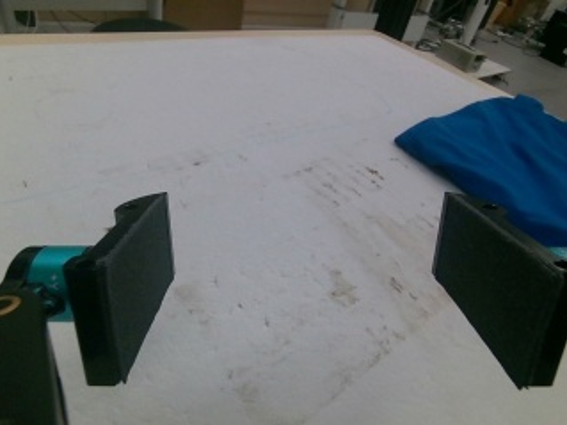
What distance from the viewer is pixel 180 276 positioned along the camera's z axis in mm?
175

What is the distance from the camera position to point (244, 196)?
0.229 meters

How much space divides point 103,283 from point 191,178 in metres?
0.169

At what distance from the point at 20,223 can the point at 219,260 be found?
0.096 m

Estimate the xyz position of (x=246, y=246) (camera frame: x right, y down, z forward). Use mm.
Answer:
(-19, 17, 199)

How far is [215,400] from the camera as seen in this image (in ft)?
0.452

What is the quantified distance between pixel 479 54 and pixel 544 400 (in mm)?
3103

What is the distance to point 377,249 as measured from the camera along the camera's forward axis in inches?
8.65

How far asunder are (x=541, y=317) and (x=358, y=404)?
0.320ft

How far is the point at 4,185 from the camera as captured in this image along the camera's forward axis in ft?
0.633

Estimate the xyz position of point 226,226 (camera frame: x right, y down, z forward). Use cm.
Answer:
(-3.1, 0.8, 20.7)

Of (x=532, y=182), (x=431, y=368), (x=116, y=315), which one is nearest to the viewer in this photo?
(x=116, y=315)

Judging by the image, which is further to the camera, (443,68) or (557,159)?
(443,68)

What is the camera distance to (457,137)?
327mm

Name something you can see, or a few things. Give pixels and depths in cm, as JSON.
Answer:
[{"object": "blue cloth", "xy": [543, 168], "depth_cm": 31.9}]

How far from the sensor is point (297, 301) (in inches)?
7.09

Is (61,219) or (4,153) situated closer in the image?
(61,219)

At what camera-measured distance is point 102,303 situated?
2.64 inches
